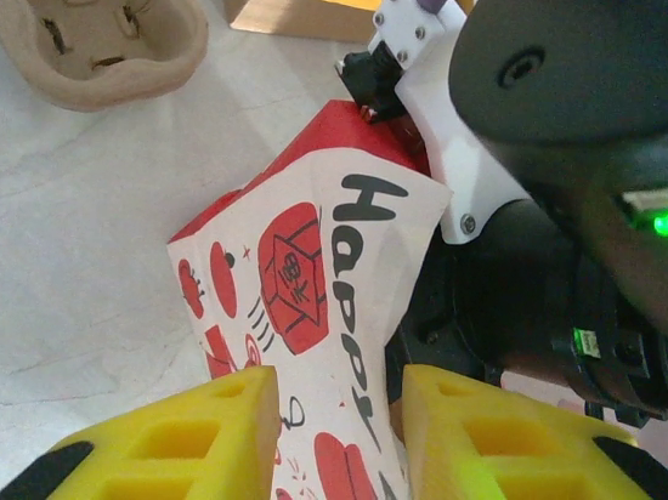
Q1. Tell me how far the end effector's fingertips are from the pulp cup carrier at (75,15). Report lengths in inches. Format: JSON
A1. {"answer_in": 11}

